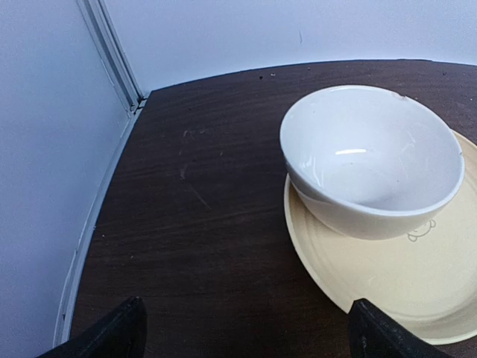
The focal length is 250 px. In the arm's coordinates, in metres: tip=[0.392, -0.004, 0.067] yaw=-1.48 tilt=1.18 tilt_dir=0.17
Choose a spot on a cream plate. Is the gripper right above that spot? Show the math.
Cream plate: at (418, 275)
Going straight down, the gripper lands at: (263, 335)
Offset right in the image ≈ 0.106 m
Offset up in the image ≈ 0.022 m
Image right, in the arm's axes = (cos(yaw), sin(yaw)) = (cos(-1.48), sin(-1.48)) = (0.091, -0.996)
Image up, in the arm's axes = (-sin(yaw), cos(yaw)) = (0.996, 0.091)
Move = offset right * image right + offset up * image up = 0.106 * (0.091, -0.996) + 0.022 * (0.996, 0.091) = (0.032, -0.104) m
Goal = tip + move = (0.392, -0.004) + (0.032, -0.104) = (0.424, -0.108) m
Length of the move = sqrt(0.032^2 + (-0.104)^2) = 0.109 m
Lined up (within 0.02 m)? 0.109 >= 0.02, so no
